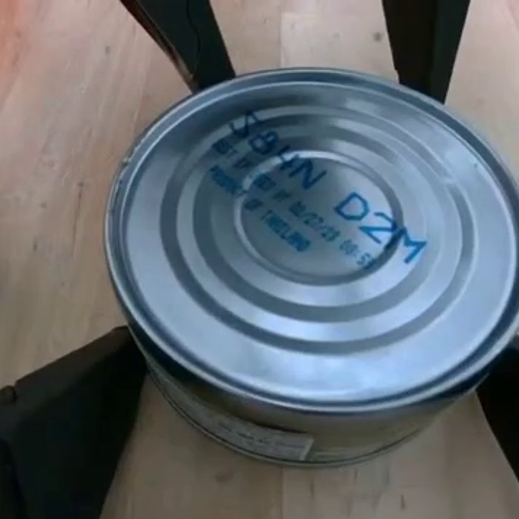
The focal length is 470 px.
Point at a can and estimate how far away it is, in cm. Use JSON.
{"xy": [322, 250], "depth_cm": 7.9}
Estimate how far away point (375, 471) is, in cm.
9.4
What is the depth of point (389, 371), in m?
0.068
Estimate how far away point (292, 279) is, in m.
0.076
